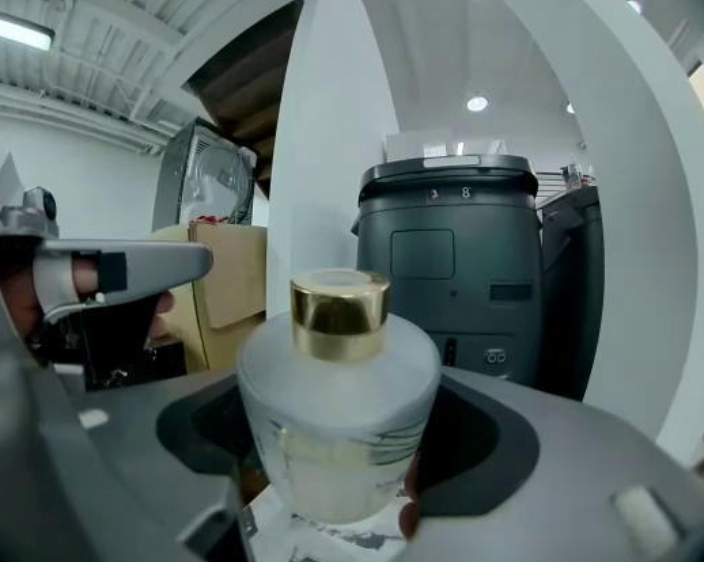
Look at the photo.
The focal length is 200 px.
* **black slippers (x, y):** Can't see any black slippers
* **distance from camera to the dark grey bin located at (458,280):** 18in
* **point (178,228) distance to camera:** 16in
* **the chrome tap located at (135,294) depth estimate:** Not in the image
* **3D dist point (525,193) to the white pillar located at (328,129):** 28in
* **viewer distance to point (246,128):** 60in
